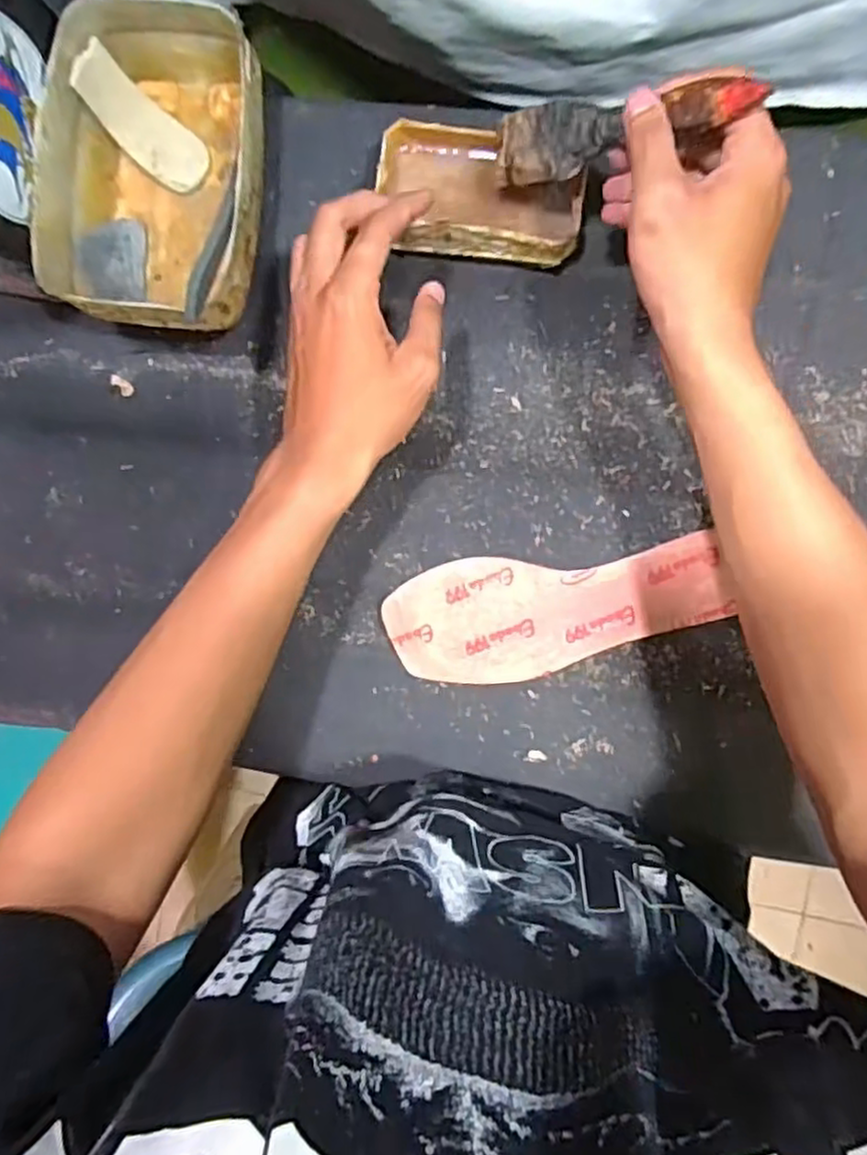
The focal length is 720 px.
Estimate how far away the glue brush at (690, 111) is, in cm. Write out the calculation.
Edge pixels: (498, 146), (764, 102)
Physical span parallel to the image plane ~ 14.0 cm
Span in the image = sqrt((764 - 498)**2 + (146 - 102)**2) = 270 px
Depth = focal length * physical span / span in the image = 720 * 14.0 / 270 = 37.3 cm
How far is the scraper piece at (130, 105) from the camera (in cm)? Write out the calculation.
Edge pixels: (75, 59), (201, 184)
Physical span parallel to the image plane ~ 11.6 cm
Span in the image = sqrt((201 - 75)**2 + (184 - 59)**2) = 177 px
Depth = focal length * physical span / span in the image = 720 * 11.6 / 177 = 47.2 cm
